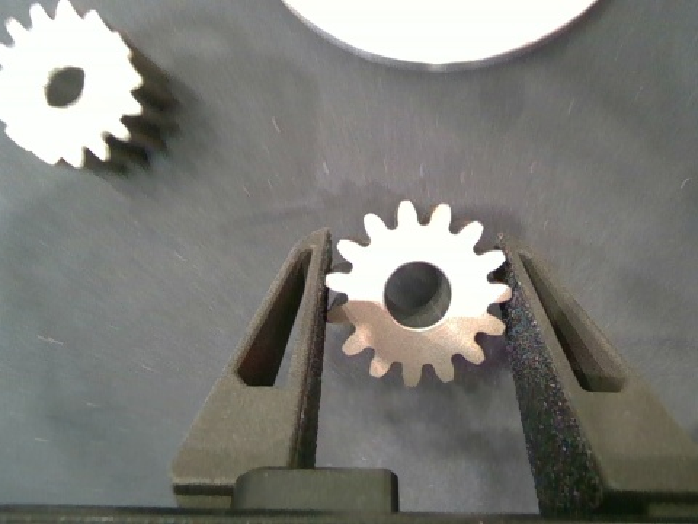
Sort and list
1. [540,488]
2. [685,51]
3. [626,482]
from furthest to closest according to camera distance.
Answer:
1. [685,51]
2. [540,488]
3. [626,482]

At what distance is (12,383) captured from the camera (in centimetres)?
16.4

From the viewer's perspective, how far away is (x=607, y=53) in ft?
0.484

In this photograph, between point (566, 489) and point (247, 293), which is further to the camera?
point (247, 293)

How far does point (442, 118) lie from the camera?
0.497 ft

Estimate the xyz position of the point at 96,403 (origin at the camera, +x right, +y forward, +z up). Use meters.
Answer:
(-0.085, 0.162, -0.048)

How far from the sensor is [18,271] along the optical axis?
6.40 inches

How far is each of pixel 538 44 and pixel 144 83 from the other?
0.401ft

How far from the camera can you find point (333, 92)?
0.504 feet

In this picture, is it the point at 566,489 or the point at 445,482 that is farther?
the point at 445,482

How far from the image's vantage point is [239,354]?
82 mm

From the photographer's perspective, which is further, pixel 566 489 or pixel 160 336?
pixel 160 336

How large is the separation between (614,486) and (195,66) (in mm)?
159

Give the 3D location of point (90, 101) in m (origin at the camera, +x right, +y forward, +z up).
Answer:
(-0.071, 0.134, 0.045)

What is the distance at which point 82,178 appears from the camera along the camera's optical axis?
0.160 m

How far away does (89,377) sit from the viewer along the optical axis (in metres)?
0.162

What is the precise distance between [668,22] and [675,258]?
76 millimetres

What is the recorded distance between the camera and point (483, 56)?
145mm

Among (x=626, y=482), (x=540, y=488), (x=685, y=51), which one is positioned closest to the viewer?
(x=626, y=482)

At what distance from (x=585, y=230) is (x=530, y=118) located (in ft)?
0.134

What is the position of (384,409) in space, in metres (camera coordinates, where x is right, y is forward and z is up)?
(0.012, 0.156, -0.049)

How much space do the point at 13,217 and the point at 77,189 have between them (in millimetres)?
24

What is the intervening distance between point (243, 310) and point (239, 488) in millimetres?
99
